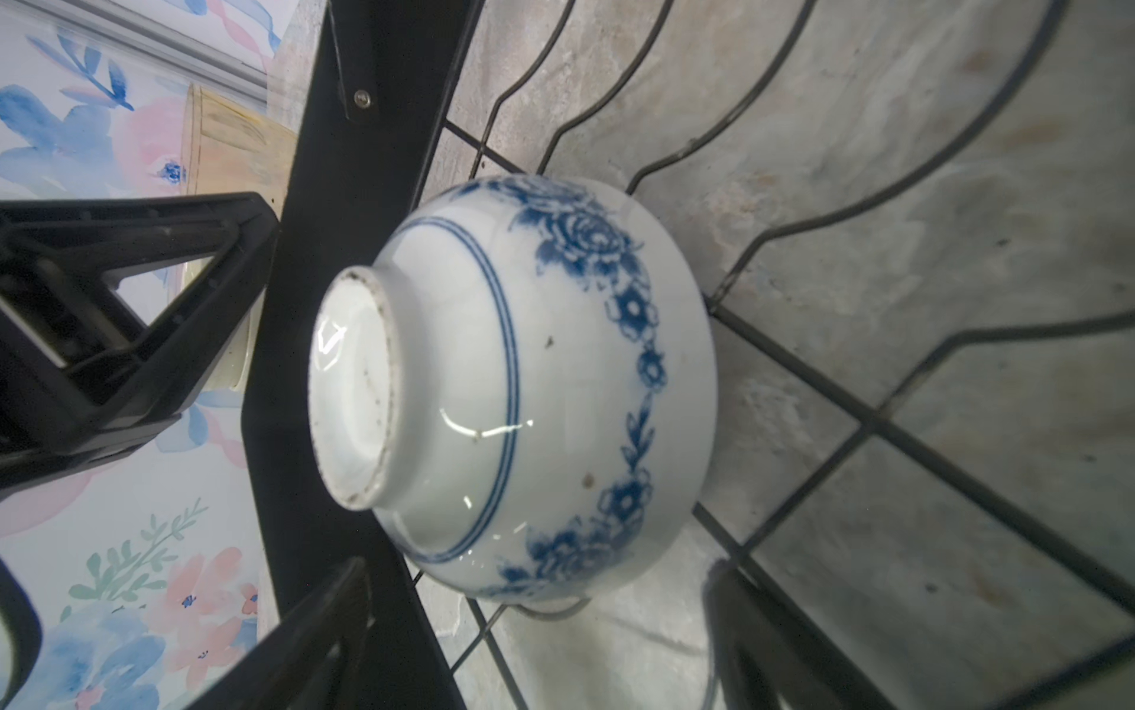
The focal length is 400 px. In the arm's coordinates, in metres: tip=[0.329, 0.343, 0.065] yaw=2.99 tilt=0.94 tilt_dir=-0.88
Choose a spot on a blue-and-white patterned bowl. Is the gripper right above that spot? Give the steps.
Blue-and-white patterned bowl: at (540, 381)
Spot straight below the gripper: (637, 534)
Error right in the picture ≈ 0.020 m, ignoring height (the point only appears left of the landing spot because of the viewpoint)
Error up in the picture ≈ 0.043 m
Picture right, in the arm's axes = (cos(yaw), sin(yaw)) = (cos(2.99), sin(2.99)) = (-0.989, 0.151)
Picture up, in the arm's axes = (-sin(yaw), cos(yaw)) = (-0.151, -0.989)
Move = error right × picture right + error up × picture up = 0.020 × (-0.989, 0.151) + 0.043 × (-0.151, -0.989) = (-0.026, -0.040) m
New position = tip + move = (0.329, 0.343) + (-0.026, -0.040) = (0.303, 0.303) m
Length of the move = √((-0.026)² + (-0.040)²) = 0.048 m
Lined up (within 0.02 m)? 0.048 ≥ 0.02, so no
